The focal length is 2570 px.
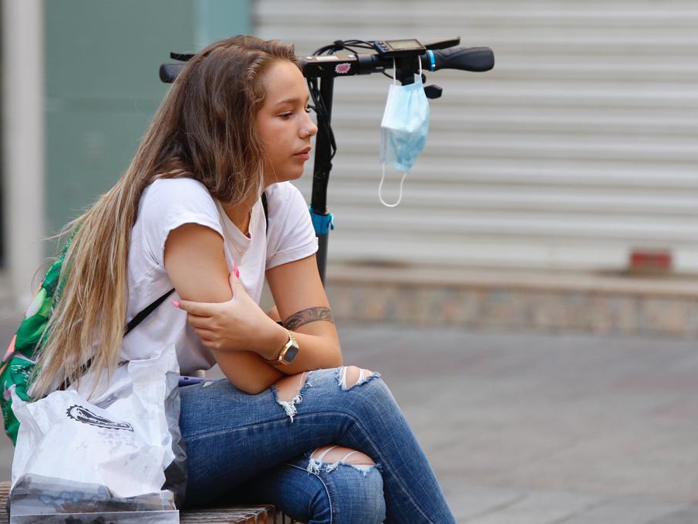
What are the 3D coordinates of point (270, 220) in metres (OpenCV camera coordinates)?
(-0.18, -0.10, 5.95)

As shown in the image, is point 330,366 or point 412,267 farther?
point 412,267

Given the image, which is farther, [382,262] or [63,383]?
[382,262]

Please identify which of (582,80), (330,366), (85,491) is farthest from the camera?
(582,80)

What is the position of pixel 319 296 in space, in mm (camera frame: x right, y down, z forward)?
(-71, 81, 6097)

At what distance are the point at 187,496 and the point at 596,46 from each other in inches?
407

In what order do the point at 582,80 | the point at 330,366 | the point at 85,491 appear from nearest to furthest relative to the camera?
the point at 85,491, the point at 330,366, the point at 582,80

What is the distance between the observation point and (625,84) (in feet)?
50.6

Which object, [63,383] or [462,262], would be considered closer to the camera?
[63,383]

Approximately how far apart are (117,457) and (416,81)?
1.68 m

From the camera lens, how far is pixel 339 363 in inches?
235

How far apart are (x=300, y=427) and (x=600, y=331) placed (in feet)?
31.8

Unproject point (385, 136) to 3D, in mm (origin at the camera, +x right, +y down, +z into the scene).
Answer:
(88, -300, 6137)

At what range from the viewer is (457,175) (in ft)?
52.7

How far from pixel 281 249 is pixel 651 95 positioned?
9.55 meters

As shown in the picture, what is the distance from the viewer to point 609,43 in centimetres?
1540

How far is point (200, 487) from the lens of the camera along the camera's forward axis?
5.39 meters

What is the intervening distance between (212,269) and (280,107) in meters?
0.42

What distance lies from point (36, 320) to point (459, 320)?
32.8 ft

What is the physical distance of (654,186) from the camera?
15.4 meters

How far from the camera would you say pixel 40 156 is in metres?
17.1

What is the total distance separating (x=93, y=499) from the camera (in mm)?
4834

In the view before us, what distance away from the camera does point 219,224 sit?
5433 millimetres
